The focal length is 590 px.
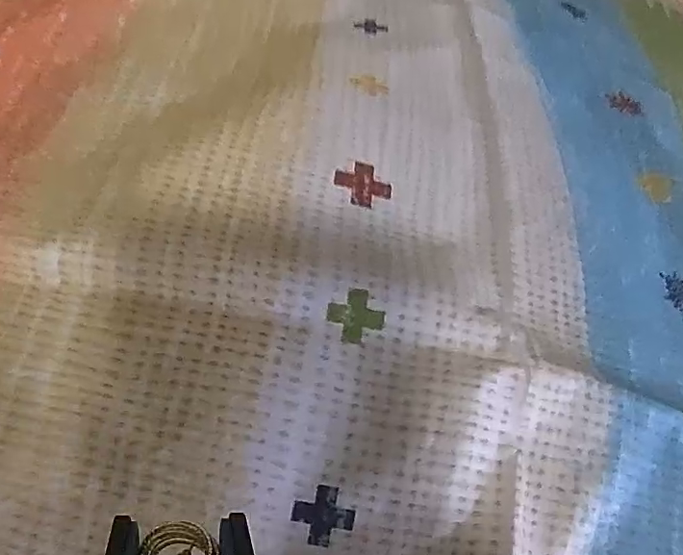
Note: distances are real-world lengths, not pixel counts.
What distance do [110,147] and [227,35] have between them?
3.50 inches

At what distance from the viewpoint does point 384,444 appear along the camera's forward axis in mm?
154

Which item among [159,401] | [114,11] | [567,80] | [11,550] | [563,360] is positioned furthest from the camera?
[567,80]

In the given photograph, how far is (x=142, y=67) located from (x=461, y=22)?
0.169m

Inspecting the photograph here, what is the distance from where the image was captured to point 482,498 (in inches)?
5.90

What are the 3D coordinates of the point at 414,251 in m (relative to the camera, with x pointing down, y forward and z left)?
(-0.009, 0.192, -0.024)

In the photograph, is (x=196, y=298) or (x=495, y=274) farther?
(x=495, y=274)

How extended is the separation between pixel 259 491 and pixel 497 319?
0.090 m

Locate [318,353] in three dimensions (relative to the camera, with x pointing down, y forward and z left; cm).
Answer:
(2.1, 16.5, 0.6)

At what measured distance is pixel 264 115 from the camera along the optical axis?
218 mm

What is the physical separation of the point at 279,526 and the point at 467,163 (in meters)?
0.151

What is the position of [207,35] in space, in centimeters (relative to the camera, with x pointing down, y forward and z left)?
(-11.2, 25.0, 5.4)

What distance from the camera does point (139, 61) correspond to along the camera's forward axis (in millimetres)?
232

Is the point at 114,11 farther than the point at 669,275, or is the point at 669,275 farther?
the point at 114,11

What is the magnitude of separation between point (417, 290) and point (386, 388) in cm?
3.4

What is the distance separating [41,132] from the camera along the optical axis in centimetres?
20.0

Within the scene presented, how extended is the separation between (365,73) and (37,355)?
6.90 inches

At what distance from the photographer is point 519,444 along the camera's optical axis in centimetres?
16.0

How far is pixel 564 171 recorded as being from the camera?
239 mm

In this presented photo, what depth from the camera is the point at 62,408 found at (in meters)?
0.144

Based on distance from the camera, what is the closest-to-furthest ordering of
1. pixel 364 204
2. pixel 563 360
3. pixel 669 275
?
pixel 563 360, pixel 364 204, pixel 669 275

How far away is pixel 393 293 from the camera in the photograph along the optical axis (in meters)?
0.180

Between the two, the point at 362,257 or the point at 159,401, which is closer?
the point at 159,401
